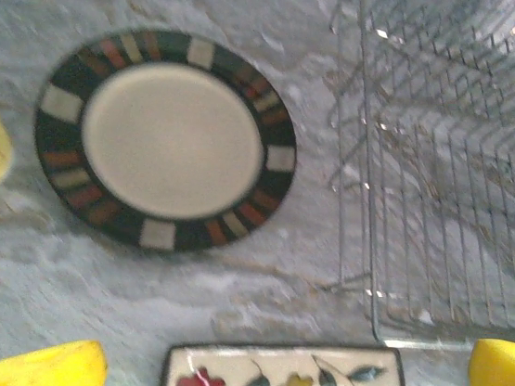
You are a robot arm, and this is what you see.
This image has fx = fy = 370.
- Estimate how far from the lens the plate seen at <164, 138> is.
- Close to 338mm.
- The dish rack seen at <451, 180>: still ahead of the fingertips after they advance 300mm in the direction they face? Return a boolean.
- True
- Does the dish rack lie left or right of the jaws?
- That's right.
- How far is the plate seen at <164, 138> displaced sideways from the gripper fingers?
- My estimate is 114mm to the left.
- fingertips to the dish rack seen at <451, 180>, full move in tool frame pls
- The gripper should go 211mm to the right, 79mm down and 375mm forward.
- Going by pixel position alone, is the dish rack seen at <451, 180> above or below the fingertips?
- The dish rack seen at <451, 180> appears above the fingertips in the 2D image.
